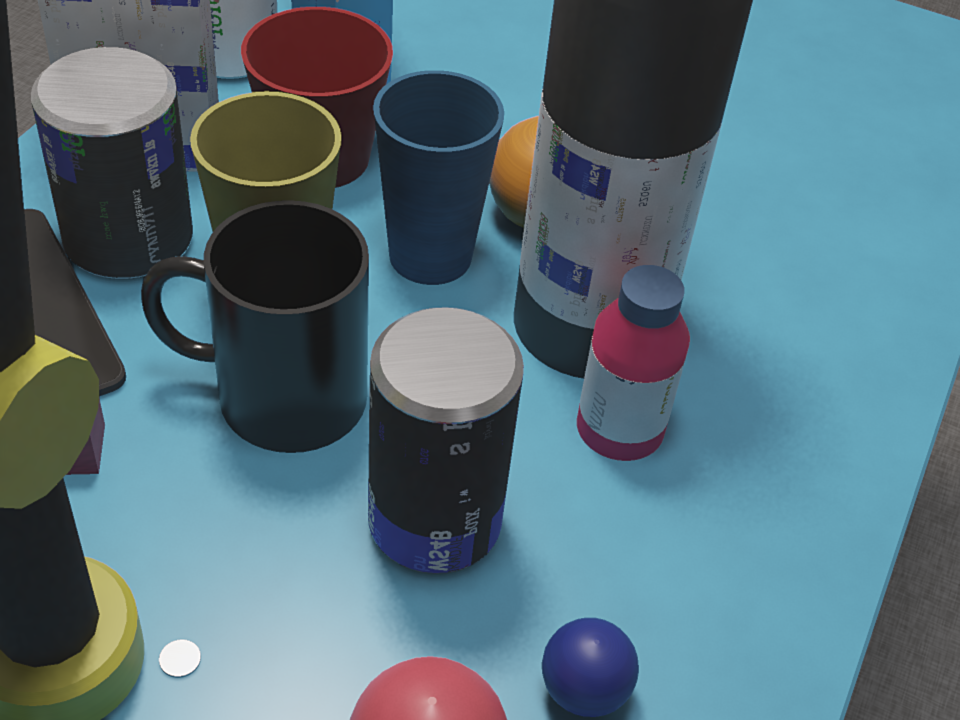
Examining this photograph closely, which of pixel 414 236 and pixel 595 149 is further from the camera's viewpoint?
pixel 414 236

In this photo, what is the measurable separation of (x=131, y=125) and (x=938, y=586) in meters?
1.12

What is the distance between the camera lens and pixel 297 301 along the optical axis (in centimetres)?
70.8

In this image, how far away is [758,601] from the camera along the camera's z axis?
644 mm

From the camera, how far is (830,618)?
640mm

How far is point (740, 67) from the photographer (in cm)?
93.8

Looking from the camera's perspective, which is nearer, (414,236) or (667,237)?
(667,237)

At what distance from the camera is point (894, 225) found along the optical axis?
0.84 meters

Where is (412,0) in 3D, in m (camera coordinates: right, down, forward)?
(-0.049, -0.259, 0.964)

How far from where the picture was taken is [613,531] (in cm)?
66.5

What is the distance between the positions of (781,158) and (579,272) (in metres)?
0.26

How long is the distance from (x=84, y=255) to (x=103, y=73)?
103 mm

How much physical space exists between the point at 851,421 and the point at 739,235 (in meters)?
0.15

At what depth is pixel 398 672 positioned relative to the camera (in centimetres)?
53.9

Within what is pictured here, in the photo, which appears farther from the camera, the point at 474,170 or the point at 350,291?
the point at 474,170

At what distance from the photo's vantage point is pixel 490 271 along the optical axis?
0.78 m

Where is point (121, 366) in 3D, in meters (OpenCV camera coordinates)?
(-0.189, 0.003, 0.704)

